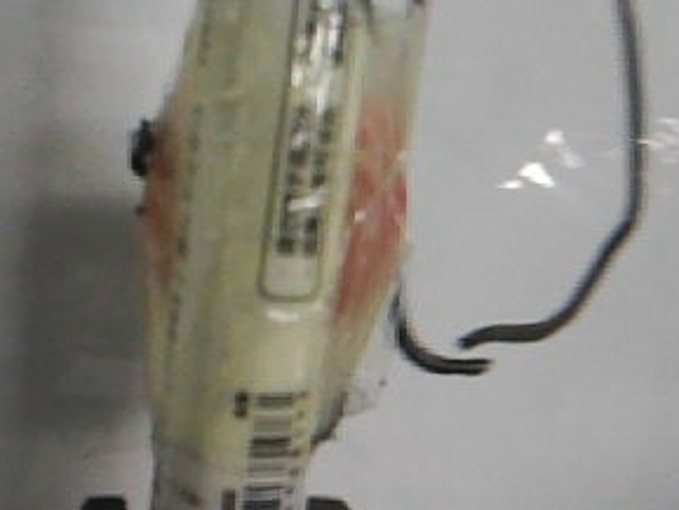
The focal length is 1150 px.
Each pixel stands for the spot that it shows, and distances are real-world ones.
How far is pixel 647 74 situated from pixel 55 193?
3.63 inches

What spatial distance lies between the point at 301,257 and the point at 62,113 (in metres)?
0.056

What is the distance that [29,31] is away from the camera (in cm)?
13.1

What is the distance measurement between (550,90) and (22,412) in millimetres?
87

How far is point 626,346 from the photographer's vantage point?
0.609 feet

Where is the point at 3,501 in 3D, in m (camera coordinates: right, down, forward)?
(-0.041, 0.030, 0.138)

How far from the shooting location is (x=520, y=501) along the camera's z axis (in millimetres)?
180

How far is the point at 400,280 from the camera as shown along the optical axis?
0.532 ft

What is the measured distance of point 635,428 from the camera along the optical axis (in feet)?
0.622

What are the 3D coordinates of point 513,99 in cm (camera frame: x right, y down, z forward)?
(2.4, -2.2, 16.7)

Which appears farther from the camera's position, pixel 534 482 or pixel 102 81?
pixel 534 482

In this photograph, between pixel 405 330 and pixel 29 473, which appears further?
pixel 405 330

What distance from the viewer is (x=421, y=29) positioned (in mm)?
151

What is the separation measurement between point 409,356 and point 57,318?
0.172 ft

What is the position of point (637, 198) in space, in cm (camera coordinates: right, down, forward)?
(4.5, -0.9, 18.1)

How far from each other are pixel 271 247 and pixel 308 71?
14 mm

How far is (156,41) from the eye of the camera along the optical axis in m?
0.139

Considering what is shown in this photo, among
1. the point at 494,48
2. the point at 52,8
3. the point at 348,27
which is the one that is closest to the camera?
the point at 348,27

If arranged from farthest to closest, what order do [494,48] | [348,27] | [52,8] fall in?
1. [494,48]
2. [52,8]
3. [348,27]

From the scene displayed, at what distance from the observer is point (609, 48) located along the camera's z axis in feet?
0.570

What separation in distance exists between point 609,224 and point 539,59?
0.028 metres

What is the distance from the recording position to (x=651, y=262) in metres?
0.185
